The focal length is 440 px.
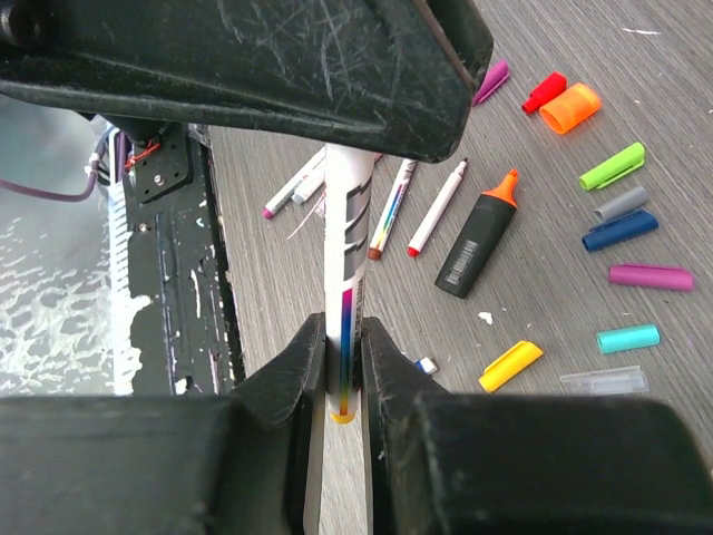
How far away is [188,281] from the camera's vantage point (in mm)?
407

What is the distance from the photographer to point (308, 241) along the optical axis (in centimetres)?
37.1

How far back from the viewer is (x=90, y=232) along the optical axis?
48.5cm

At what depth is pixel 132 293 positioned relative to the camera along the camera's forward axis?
428 millimetres

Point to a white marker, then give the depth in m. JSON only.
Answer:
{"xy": [347, 222], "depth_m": 0.096}

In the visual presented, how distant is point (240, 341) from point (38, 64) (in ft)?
1.044

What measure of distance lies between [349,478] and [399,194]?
0.210 m

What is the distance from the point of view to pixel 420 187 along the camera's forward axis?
0.346 m

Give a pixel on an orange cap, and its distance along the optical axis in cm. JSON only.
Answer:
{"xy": [572, 108], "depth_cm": 30.4}

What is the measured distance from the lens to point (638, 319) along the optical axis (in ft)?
0.853

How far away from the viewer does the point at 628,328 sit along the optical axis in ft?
0.836

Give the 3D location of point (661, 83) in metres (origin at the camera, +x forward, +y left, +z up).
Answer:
(0.300, -0.215, 0.131)

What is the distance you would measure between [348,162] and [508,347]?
232mm

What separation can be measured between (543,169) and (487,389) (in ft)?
0.527

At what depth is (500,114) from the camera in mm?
340

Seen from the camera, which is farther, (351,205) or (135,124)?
(135,124)

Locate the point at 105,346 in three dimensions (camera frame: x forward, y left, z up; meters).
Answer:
(0.419, 0.236, -0.071)

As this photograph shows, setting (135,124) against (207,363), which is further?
(135,124)

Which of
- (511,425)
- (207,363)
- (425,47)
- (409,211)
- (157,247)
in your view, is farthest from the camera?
(157,247)
